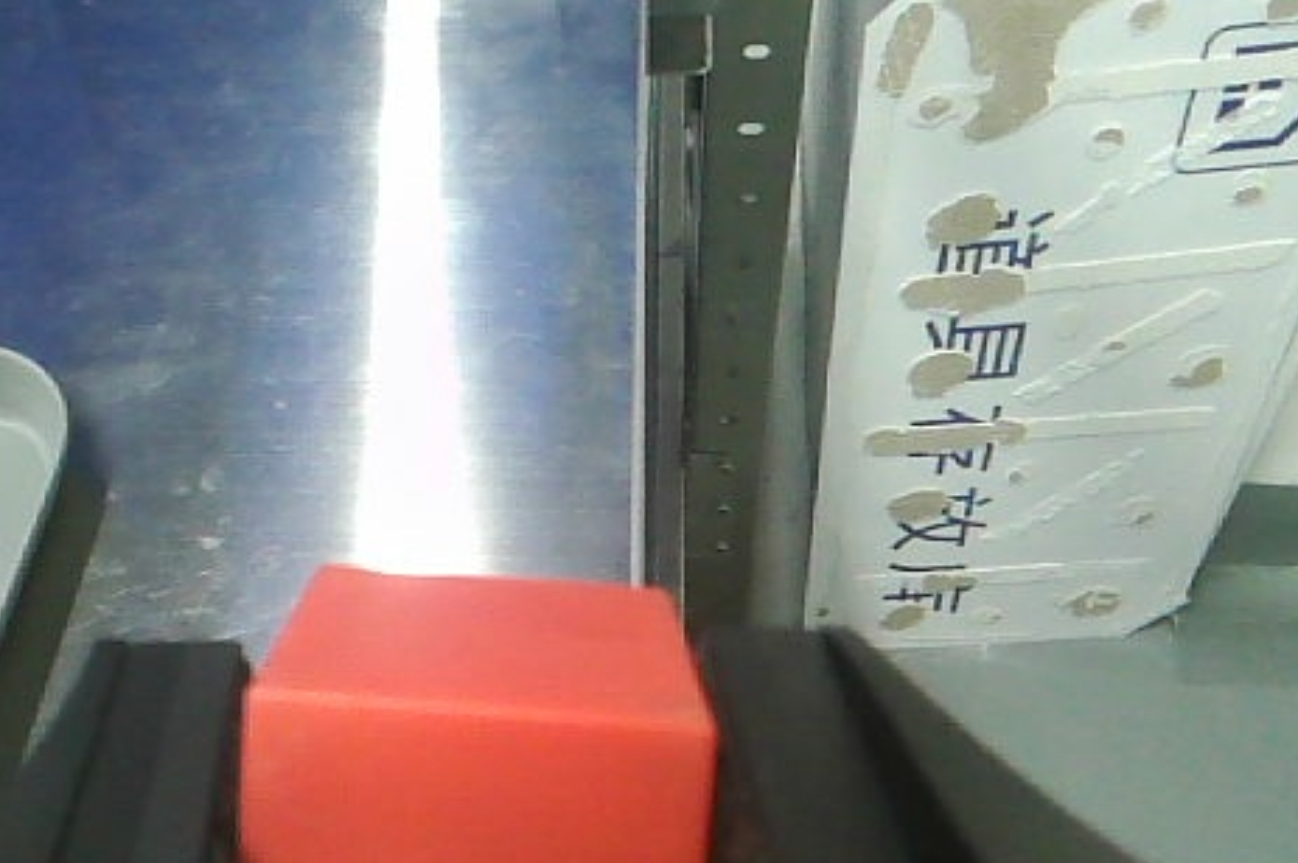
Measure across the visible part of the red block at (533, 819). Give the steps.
Physical size ≈ 3.3 cm
Opposite edges: (242, 819), (710, 819)
Apparent size = 710 - 242 = 468 px
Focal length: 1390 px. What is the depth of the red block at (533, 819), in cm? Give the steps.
Distance from the camera = focal length × physical size / apparent size = 1390 × 3.3 / 468 = 9.8 cm
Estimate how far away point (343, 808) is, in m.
0.097
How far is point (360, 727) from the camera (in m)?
0.096
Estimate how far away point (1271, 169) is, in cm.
81.4
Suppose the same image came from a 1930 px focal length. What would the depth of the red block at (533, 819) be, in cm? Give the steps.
Distance from the camera = focal length × physical size / apparent size = 1930 × 3.3 / 468 = 13.6 cm
